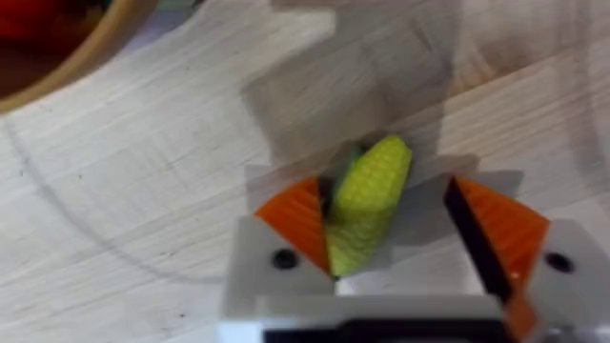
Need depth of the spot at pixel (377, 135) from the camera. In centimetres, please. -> 18.6 centimetres
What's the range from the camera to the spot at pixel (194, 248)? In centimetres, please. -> 22.0 centimetres
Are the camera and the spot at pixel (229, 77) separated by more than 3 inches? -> yep
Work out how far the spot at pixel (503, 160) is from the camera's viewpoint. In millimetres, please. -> 192 millimetres
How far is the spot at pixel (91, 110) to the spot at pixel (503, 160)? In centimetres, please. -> 22.3 centimetres
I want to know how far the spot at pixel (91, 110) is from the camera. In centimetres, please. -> 18.1 centimetres
